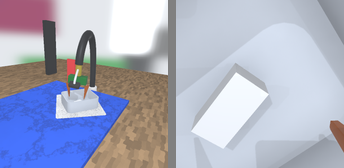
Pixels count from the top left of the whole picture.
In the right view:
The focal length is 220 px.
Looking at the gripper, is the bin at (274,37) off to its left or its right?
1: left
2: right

2

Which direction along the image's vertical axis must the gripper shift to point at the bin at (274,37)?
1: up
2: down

1

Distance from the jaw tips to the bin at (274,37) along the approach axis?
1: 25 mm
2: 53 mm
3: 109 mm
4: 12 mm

2

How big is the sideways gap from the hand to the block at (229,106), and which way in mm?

10 mm left

